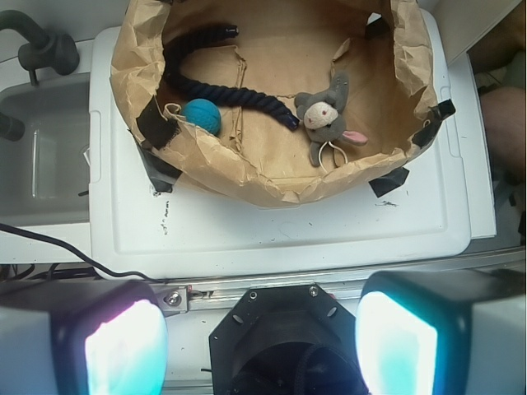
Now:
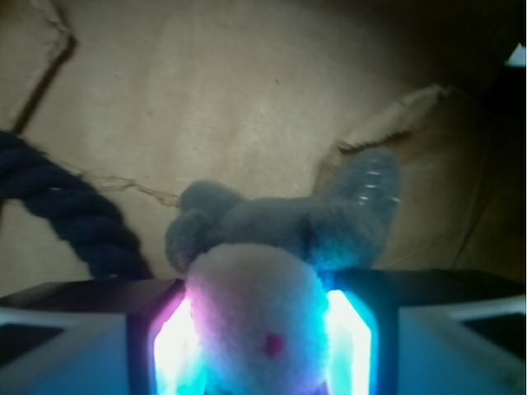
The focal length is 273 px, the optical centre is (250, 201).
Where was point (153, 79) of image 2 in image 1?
[272, 66]
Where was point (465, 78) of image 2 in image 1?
[358, 33]
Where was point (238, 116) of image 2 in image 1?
[300, 68]
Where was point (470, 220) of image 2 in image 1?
[375, 69]
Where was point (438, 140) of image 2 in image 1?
[357, 52]
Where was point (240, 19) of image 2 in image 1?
[290, 42]
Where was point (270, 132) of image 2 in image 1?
[310, 69]
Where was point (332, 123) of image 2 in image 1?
[326, 60]
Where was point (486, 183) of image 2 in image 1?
[375, 58]
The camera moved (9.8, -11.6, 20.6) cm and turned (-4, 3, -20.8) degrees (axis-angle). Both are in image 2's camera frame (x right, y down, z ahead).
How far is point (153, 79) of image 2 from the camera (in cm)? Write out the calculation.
In image 1: (272, 66)
Lens distortion: small
Corrected for the turn = (272, 66) rotated by (4, -3, 20.8) degrees = (310, 58)
Disparity in x = 310 - 153 = 157 px
Pixels from centre = 310 - 250 = 60 px
Depth = (focal length * move right - pixels from centre * move ahead) / disparity = (273 * 9.8 - 60 * 20.6) / 157 = (2675.4 - 1236) / 157 = 1439.4 / 157 = 9.2 cm
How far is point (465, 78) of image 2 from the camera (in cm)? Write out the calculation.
In image 1: (358, 33)
Lens distortion: too large to triangulate
Depth ≈ 8.3 cm
